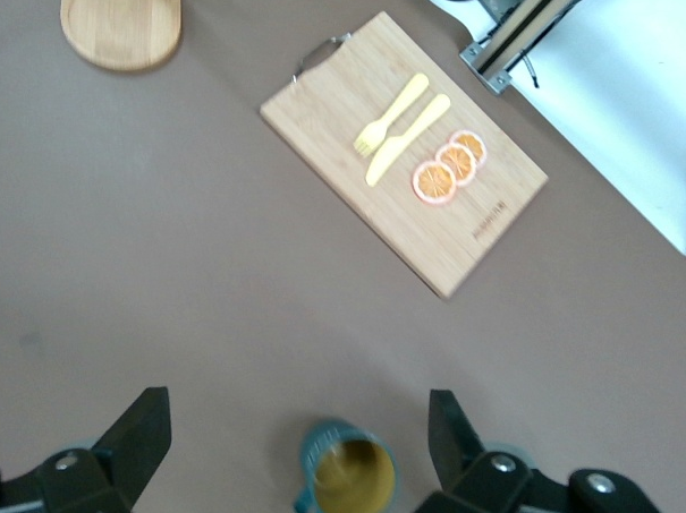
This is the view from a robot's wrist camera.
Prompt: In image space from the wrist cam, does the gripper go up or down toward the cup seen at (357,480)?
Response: Down.

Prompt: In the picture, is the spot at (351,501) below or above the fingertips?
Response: Below.

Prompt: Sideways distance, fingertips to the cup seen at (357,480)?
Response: Right: 42 millimeters.

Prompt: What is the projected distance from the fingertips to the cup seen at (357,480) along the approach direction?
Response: Approx. 267 millimeters.

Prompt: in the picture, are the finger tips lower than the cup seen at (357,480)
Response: No.

